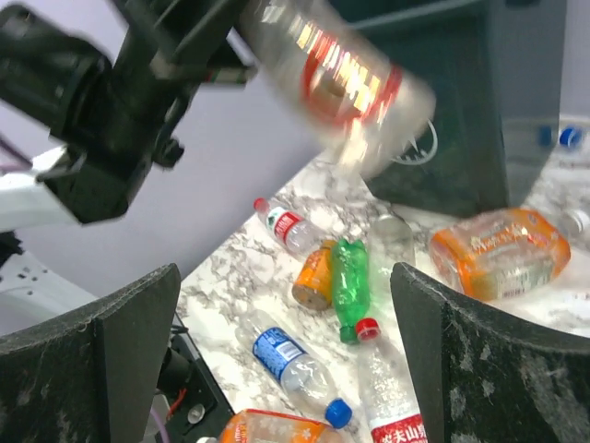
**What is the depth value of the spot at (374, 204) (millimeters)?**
708 millimeters

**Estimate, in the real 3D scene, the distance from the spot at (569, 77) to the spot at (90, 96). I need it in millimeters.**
699 millimeters

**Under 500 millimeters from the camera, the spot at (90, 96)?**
Yes

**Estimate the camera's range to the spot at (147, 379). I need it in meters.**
0.118 meters

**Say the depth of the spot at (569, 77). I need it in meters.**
0.589 meters

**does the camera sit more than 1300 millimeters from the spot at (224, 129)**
No

